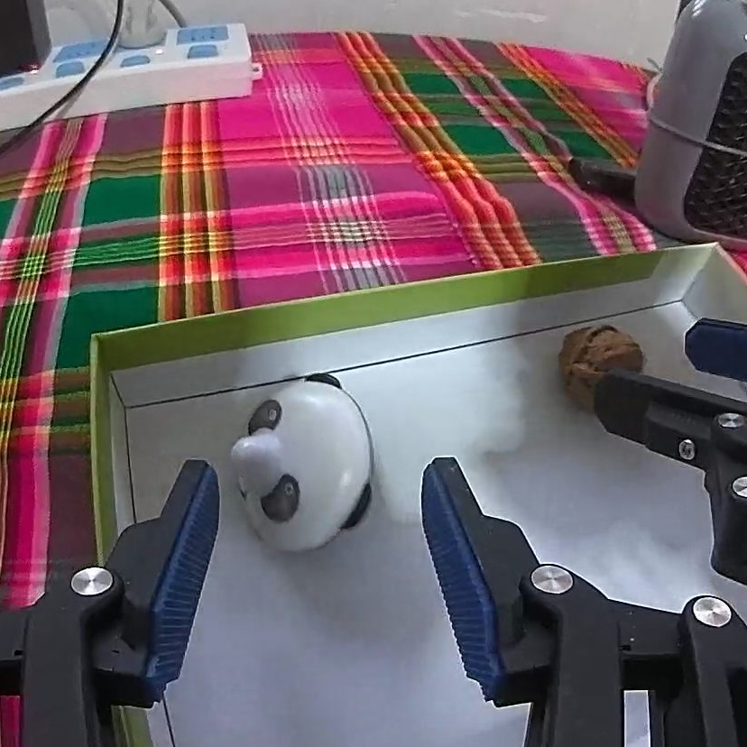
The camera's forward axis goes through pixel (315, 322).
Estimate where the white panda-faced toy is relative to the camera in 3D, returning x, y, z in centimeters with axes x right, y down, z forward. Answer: -0.3, 3.5, 13.3
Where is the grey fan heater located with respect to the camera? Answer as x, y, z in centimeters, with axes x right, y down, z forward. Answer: 19.2, -9.6, 18.6
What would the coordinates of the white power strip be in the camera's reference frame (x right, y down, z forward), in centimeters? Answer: -14.9, -15.5, 28.2
